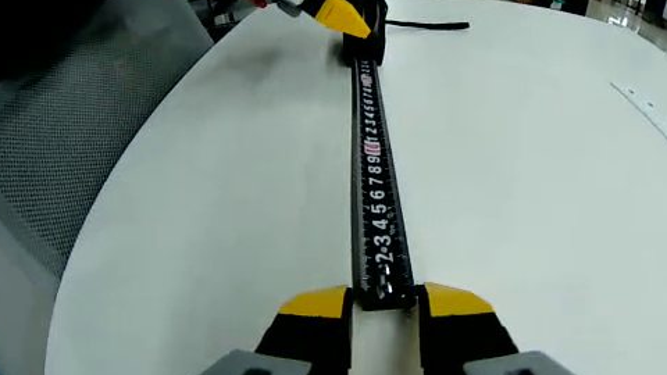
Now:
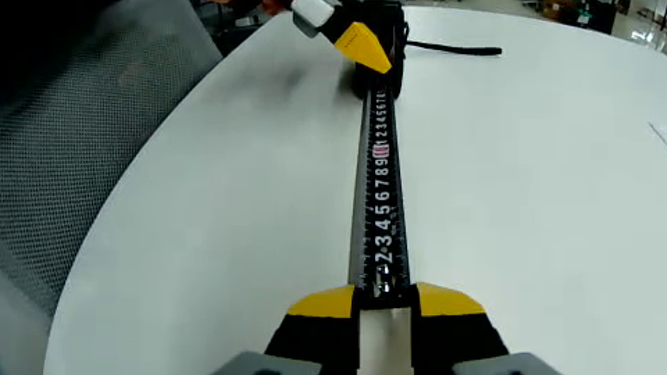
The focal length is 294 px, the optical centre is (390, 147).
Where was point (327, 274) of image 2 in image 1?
[332, 204]
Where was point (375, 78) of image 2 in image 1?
[359, 54]
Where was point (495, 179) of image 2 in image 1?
[472, 126]
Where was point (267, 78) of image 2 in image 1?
[259, 59]
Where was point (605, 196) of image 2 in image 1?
[573, 140]
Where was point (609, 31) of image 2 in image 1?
[584, 15]
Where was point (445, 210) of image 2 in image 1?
[431, 150]
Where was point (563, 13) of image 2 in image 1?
[536, 0]
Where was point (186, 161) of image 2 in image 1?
[191, 131]
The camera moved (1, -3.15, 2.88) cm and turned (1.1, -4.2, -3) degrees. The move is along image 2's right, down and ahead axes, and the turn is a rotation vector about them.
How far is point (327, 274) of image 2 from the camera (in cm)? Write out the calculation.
Same point in image 1: (332, 204)
Lens distortion: too large to triangulate
Depth by eye ≈ 14.4 cm
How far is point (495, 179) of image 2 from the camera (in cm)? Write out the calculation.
Same point in image 1: (472, 126)
Lens distortion: small
With the camera's turn undone = (472, 126) rotated by (-1.1, 4.2, 3) degrees = (497, 136)
Shift in y = 136 - 179 = -43 px
Pixels from centre = 136 - 147 = -11 px
Depth = (focal length × move down - pixels from centre × move ahead) / shift = (294 × (-3.15) - (-11) × 2.88) / (-43) = (-926.1 - (-31.68)) / (-43) = -894.42 / (-43) = 20.8 cm
